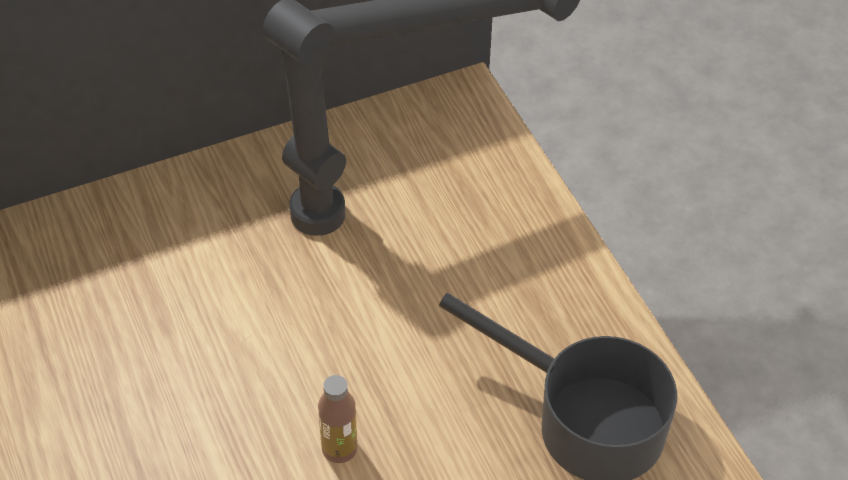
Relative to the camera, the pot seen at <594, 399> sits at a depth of 2.01 m.
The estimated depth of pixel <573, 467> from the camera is 1.93 m.
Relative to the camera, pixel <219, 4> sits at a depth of 2.10 m.
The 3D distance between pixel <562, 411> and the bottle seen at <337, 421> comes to 0.32 m.
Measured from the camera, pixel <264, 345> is 2.06 m away.
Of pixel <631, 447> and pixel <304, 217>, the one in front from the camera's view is pixel <631, 447>.
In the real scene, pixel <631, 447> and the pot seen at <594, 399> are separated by 0.16 m, point to point.
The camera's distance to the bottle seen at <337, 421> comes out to 1.87 m.
